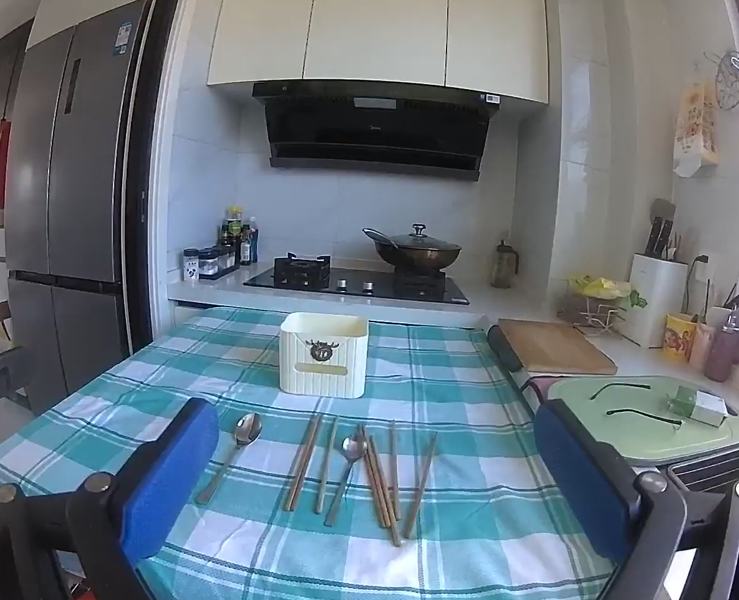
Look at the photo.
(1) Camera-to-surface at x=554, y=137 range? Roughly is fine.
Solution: 111 cm
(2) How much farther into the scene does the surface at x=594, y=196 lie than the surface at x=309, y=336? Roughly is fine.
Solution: 42 cm
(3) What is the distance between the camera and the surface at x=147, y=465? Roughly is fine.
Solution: 8 cm
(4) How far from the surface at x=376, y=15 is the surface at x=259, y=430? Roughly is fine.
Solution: 135 cm
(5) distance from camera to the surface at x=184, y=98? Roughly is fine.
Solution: 106 cm
